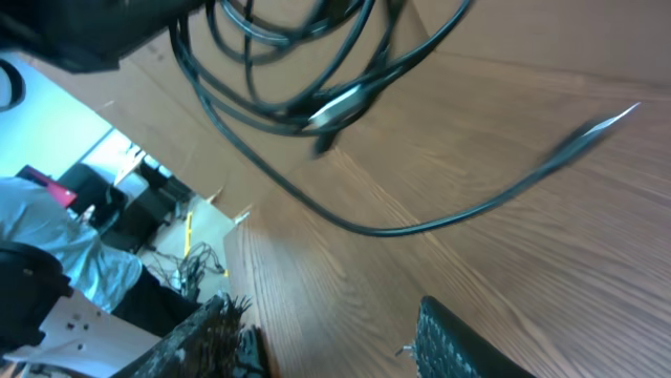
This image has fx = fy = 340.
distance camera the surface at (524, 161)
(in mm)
540 mm
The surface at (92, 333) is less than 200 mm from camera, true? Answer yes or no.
no
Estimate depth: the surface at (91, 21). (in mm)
148 mm
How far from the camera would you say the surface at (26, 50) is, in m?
0.153 m
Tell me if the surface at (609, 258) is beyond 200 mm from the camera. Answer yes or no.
yes
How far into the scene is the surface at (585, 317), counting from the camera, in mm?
368 mm
